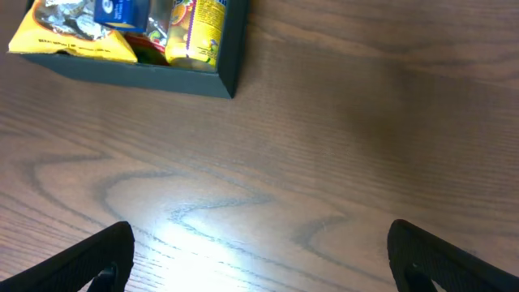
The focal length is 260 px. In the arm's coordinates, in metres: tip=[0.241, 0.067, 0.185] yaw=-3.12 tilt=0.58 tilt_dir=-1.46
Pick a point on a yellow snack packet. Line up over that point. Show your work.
Yellow snack packet: pixel (58, 27)
Where the gripper would land: (268, 204)
Gap right in the image ≈ -0.190 m
Gap up in the image ≈ 0.160 m
Image right, in the arm's axes = (cos(yaw), sin(yaw)) = (cos(-3.12), sin(-3.12)) = (-1.000, -0.022)
Image up, in the arm's axes = (-sin(yaw), cos(yaw)) = (0.022, -1.000)
Move = gap right × image right + gap up × image up = -0.190 × (-1.000, -0.022) + 0.160 × (0.022, -1.000) = (0.194, -0.156) m
Goal = tip + move = (0.241, 0.067) + (0.194, -0.156) = (0.435, -0.089) m
Distance to move = √(0.194² + (-0.156)²) = 0.249 m
Lined up before the move (within 0.02 m)? 0.249 ≥ 0.02, so no
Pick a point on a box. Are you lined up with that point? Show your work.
Box: pixel (166, 78)
Where the gripper would land: (268, 204)
Gap right in the image ≈ -0.098 m
Gap up in the image ≈ 0.122 m
Image right, in the arm's axes = (cos(yaw), sin(yaw)) = (cos(-3.12), sin(-3.12)) = (-1.000, -0.022)
Image up, in the arm's axes = (-sin(yaw), cos(yaw)) = (0.022, -1.000)
Move = gap right × image right + gap up × image up = -0.098 × (-1.000, -0.022) + 0.122 × (0.022, -1.000) = (0.101, -0.120) m
Goal = tip + move = (0.241, 0.067) + (0.101, -0.120) = (0.342, -0.053) m
Distance to move = √(0.101² + (-0.120)²) = 0.157 m
Lined up (within 0.02 m)? 0.157 ≥ 0.02, so no
